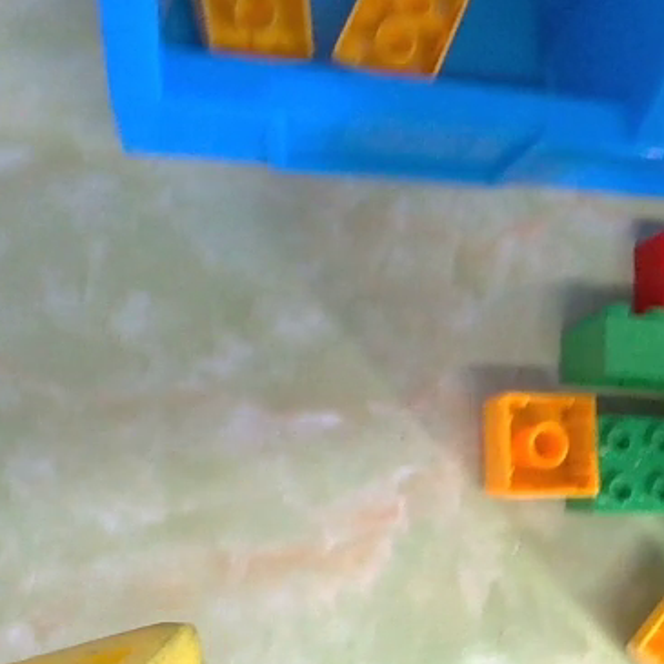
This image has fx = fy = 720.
Query: the containers at (392, 139) relative to the jaws, all three axes please
A: 0.01 meters to the left, then 0.04 meters down, then 0.14 meters forward
B: 0.01 meters to the left, then 0.04 meters up, then 0.14 meters forward
Result: B
